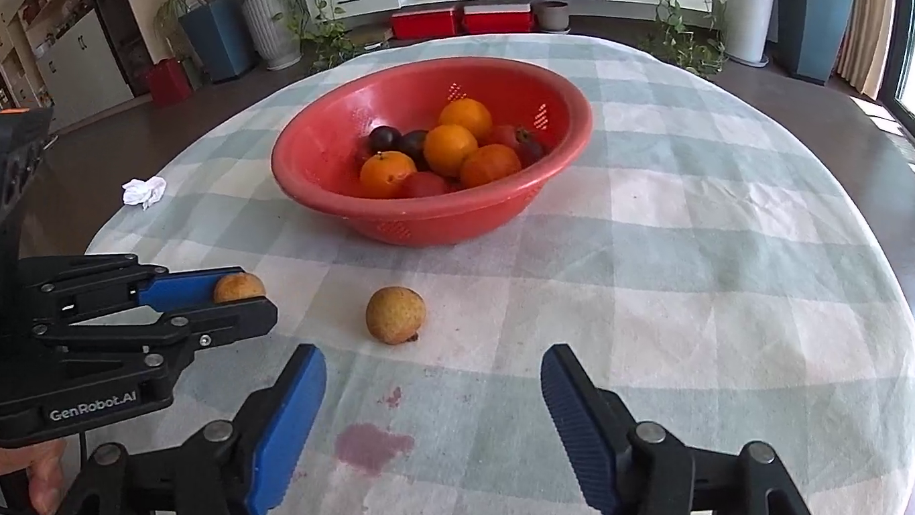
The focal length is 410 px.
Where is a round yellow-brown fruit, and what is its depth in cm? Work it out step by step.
Location: (393, 311)
Edge pixels: (366, 315), (425, 315)
Span in pixels = 425 - 366 = 59 px
Physical span ~ 2.8 cm
Distance from the camera = focal length * physical span / span in pixels = 410 * 2.8 / 59 = 19.5 cm
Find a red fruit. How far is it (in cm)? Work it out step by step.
Location: (423, 184)
Edge pixels: (402, 185), (447, 182)
Span in pixels = sqrt((447 - 402)**2 + (185 - 182)**2) = 45 px
Physical span ~ 2.7 cm
Distance from the camera = focal length * physical span / span in pixels = 410 * 2.7 / 45 = 24.6 cm
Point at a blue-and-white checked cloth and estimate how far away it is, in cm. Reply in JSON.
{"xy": [717, 283], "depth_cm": 18.1}
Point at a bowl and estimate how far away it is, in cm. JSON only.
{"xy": [315, 153], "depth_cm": 26.8}
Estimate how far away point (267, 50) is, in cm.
205.3
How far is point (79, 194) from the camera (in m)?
1.751
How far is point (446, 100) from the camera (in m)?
0.317
